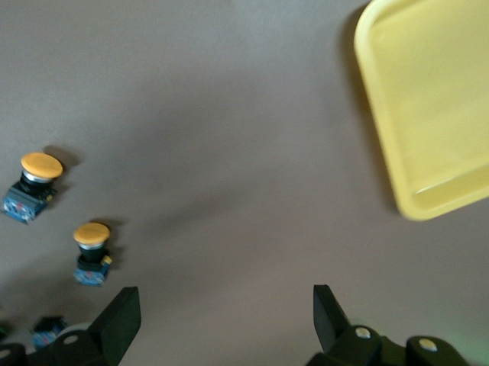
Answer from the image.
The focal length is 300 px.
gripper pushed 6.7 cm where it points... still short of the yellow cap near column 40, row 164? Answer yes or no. yes
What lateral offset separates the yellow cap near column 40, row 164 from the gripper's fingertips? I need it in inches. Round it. left: 8 in
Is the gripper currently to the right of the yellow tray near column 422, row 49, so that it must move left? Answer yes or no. no
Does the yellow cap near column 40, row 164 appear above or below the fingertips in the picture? above
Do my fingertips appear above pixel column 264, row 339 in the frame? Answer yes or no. yes
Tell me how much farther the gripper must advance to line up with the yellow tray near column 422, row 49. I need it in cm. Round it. approx. 17 cm
